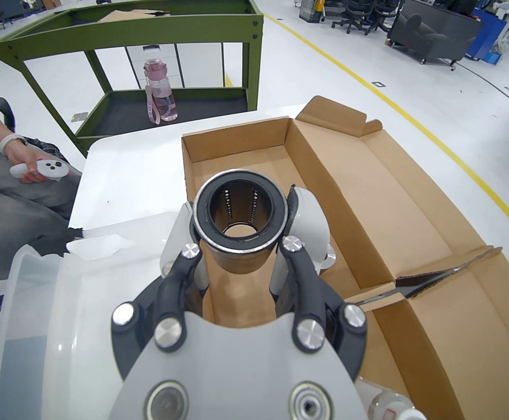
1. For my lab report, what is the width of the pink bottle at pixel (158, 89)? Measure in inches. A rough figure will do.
roughly 4 in
